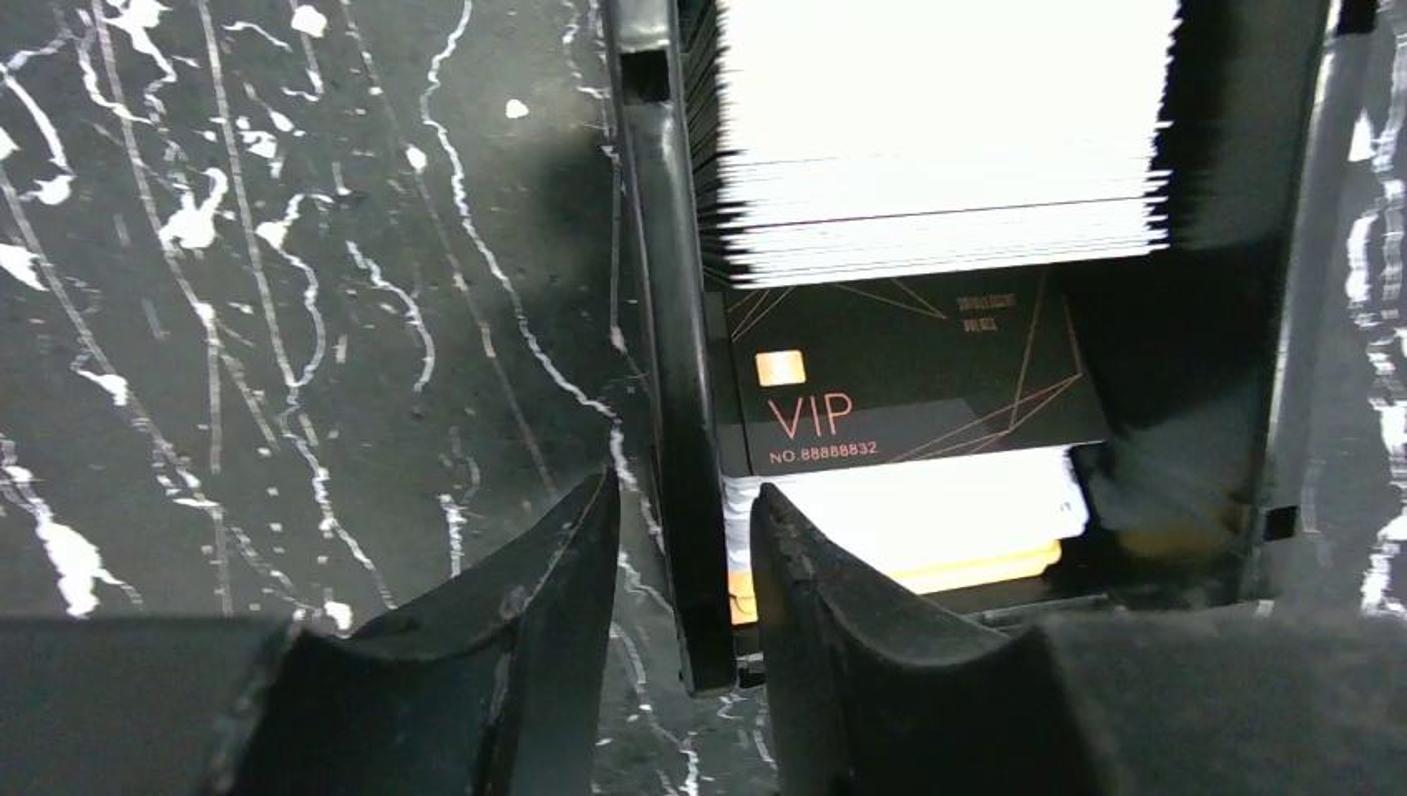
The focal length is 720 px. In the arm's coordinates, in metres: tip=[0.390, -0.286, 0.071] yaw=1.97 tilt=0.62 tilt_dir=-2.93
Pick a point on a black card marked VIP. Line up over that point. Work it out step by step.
Black card marked VIP: pixel (913, 390)
Spot straight below the gripper: (679, 490)
Error right in the image ≈ 0.060 m
Error up in the image ≈ 0.014 m
Image right, in the arm's axes = (cos(yaw), sin(yaw)) = (cos(1.97), sin(1.97)) = (-0.389, 0.921)
Image up, in the arm's axes = (-sin(yaw), cos(yaw)) = (-0.921, -0.389)
Move = error right * image right + error up * image up = 0.060 * (-0.389, 0.921) + 0.014 * (-0.921, -0.389) = (-0.036, 0.050) m
Target = tip + move = (0.390, -0.286) + (-0.036, 0.050) = (0.354, -0.236) m
Distance to move = sqrt((-0.036)^2 + 0.050^2) = 0.062 m
Lined up already (within 0.02 m)? 0.062 >= 0.02, so no
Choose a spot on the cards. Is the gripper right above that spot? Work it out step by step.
Cards: pixel (946, 133)
Spot straight below the gripper: (679, 490)
Error right in the image ≈ 0.048 m
Error up in the image ≈ 0.070 m
Image right, in the arm's axes = (cos(yaw), sin(yaw)) = (cos(1.97), sin(1.97)) = (-0.389, 0.921)
Image up, in the arm's axes = (-sin(yaw), cos(yaw)) = (-0.921, -0.389)
Move = error right * image right + error up * image up = 0.048 * (-0.389, 0.921) + 0.070 * (-0.921, -0.389) = (-0.083, 0.017) m
Target = tip + move = (0.390, -0.286) + (-0.083, 0.017) = (0.307, -0.269) m
Distance to move = sqrt((-0.083)^2 + 0.017^2) = 0.085 m
Lined up (within 0.02 m)? 0.085 >= 0.02, so no
